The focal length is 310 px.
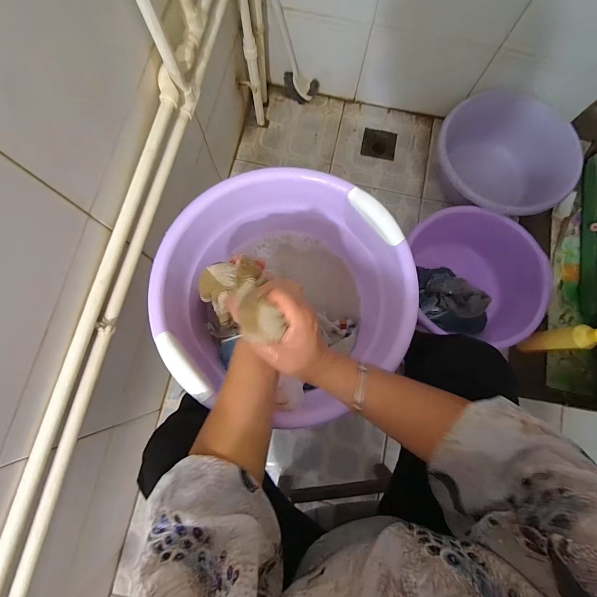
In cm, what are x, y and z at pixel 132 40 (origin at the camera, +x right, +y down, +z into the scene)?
(-23.0, -35.6, 42.9)

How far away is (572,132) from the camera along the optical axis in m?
0.783

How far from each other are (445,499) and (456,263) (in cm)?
79.5

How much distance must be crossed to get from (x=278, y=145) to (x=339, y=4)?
1.191 ft

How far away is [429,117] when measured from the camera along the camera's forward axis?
1.018 metres

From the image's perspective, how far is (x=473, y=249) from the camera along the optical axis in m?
0.919

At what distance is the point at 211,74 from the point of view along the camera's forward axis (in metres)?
0.687

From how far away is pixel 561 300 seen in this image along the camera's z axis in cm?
87.5

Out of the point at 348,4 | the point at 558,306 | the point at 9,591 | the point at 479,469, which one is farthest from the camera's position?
the point at 558,306

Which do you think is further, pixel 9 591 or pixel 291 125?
pixel 291 125

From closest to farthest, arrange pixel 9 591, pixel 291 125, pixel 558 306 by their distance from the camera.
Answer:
pixel 9 591
pixel 558 306
pixel 291 125

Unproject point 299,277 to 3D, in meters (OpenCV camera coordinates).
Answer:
(0.000, -0.044, 0.634)

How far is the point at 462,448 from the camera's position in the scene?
30.5cm

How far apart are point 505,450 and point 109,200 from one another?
0.577 meters

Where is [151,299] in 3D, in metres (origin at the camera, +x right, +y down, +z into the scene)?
(-0.219, 0.000, 0.461)

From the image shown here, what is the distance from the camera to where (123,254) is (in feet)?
1.612

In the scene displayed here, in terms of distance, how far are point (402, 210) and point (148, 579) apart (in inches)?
38.06

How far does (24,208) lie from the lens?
1.094 ft

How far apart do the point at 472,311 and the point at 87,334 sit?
828 millimetres

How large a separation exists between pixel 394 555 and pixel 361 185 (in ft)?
2.979

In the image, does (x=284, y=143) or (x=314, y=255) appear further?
(x=284, y=143)

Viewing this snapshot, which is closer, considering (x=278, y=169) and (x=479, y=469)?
(x=479, y=469)

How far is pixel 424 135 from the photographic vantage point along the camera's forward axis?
1.010m
